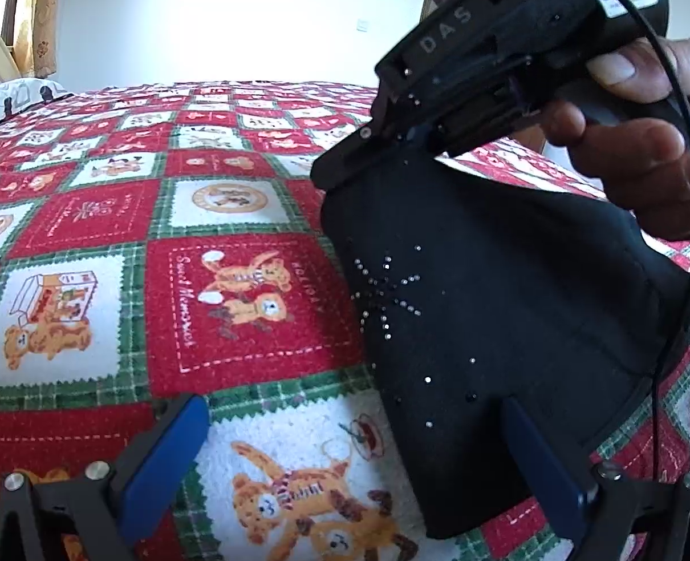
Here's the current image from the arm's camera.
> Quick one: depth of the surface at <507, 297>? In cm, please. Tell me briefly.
14.0 cm, roughly.
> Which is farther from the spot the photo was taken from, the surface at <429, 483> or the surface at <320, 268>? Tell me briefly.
The surface at <320, 268>, by depth.
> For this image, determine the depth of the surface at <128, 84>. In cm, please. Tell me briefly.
Maybe 164.3 cm.
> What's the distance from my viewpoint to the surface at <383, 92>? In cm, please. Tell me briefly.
12.3 cm or so.
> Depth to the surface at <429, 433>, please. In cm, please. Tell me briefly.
Close to 10.3 cm.
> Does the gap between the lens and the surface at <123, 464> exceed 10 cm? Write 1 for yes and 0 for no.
0
